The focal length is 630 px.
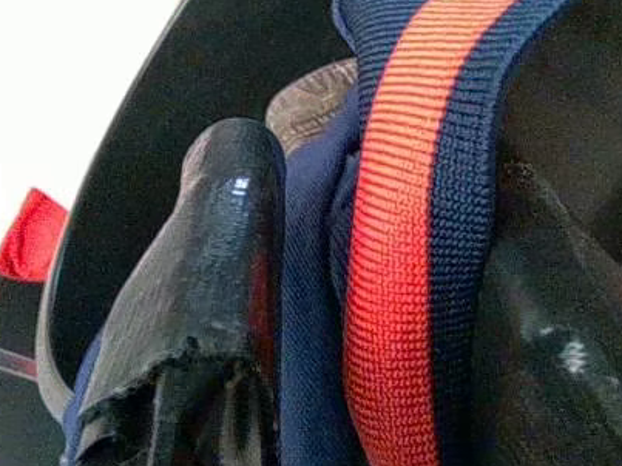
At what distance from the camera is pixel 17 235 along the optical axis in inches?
32.17

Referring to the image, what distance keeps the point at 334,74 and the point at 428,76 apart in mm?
291

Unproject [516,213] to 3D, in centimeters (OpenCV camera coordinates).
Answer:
(2.1, -0.2, 6.3)

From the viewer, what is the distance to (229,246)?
6.2 centimetres

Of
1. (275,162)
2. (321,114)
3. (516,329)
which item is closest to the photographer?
(516,329)

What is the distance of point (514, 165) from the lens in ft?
0.23

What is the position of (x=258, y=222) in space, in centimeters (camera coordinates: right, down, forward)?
(-0.5, -0.1, 6.5)

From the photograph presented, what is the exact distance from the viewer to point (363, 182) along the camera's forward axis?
0.221 feet

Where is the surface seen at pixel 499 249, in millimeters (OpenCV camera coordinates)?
(18, 1, 61)

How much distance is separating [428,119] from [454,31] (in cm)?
1.3

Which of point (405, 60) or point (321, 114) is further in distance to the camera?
point (321, 114)

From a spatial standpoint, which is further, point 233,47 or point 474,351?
point 233,47

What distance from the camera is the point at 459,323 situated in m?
0.06

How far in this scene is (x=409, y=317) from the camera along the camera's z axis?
0.211 feet

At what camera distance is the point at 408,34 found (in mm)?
73

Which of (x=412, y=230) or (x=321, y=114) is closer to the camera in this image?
(x=412, y=230)

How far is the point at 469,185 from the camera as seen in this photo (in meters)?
0.06

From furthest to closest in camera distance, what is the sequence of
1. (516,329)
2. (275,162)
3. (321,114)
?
(321,114), (275,162), (516,329)

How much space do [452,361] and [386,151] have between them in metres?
0.02

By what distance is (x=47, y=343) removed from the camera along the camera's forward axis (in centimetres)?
29.6

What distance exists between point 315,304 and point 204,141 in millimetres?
26

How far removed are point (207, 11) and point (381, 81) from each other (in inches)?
12.66
